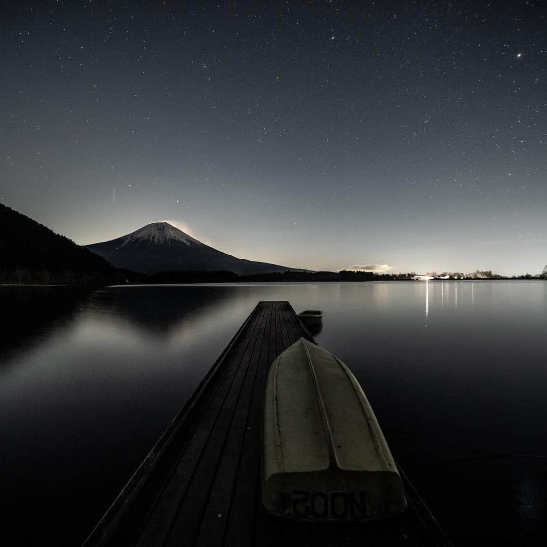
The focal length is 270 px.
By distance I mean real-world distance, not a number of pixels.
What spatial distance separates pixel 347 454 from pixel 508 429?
671 centimetres

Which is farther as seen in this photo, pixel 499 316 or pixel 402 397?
pixel 499 316

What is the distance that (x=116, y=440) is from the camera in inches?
245

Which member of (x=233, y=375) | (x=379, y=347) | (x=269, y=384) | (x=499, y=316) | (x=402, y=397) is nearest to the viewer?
(x=269, y=384)

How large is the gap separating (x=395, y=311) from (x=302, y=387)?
29.6 meters

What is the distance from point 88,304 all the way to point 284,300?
28746 mm

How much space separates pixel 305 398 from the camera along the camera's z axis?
12.4 feet

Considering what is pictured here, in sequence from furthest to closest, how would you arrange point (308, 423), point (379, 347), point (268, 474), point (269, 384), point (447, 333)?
point (447, 333)
point (379, 347)
point (269, 384)
point (308, 423)
point (268, 474)

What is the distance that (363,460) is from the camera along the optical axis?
9.07ft

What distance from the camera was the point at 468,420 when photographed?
7133 millimetres

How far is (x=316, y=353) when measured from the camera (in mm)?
5582

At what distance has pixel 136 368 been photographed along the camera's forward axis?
1168 centimetres

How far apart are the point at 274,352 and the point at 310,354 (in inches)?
164

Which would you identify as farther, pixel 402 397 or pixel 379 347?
pixel 379 347

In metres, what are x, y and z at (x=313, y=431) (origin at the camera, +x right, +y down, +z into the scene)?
(0.47, 1.85, 3.12)

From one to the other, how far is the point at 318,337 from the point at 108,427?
13.1 metres

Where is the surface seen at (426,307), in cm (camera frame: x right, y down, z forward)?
(1936, 433, 3381)

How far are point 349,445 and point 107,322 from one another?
86.1 ft

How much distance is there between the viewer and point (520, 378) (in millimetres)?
10414

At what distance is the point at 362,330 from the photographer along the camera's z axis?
778 inches

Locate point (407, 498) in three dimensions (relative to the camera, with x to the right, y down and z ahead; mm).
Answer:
(1558, 2612, 3102)

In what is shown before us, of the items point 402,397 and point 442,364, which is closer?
point 402,397

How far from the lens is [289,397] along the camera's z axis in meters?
3.96
